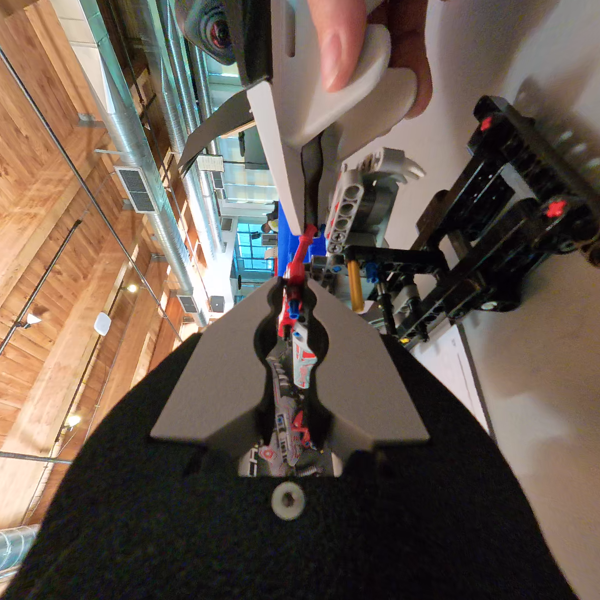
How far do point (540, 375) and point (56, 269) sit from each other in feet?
14.241

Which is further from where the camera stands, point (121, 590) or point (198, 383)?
point (198, 383)

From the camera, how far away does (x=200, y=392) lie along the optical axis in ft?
0.240

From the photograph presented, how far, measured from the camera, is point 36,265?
2.948 m

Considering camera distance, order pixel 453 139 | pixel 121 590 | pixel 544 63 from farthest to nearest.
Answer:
pixel 453 139 → pixel 544 63 → pixel 121 590

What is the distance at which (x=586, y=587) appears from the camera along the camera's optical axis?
0.082 metres

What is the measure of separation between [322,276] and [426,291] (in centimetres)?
6.8

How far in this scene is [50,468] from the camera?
10.170 feet

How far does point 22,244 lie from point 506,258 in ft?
11.329

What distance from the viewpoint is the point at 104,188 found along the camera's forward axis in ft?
13.321

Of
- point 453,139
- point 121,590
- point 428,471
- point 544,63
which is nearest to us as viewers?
point 121,590

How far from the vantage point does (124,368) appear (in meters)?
4.363

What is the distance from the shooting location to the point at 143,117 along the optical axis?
174.30 inches

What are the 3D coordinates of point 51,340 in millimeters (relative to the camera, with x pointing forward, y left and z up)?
(3140, 2922, -475)

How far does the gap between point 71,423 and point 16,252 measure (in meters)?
2.170

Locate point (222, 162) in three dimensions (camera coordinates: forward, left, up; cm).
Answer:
(356.4, 99.9, 173.2)

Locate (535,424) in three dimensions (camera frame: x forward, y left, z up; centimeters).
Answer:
(10.2, -8.5, -4.5)

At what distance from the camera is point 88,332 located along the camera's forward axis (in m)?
3.311

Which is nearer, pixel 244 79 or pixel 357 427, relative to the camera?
pixel 357 427

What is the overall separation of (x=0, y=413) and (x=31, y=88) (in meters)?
3.297

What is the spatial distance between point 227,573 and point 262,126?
0.148 m

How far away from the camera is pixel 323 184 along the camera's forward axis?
0.150 metres

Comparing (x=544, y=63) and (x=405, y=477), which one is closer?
(x=405, y=477)
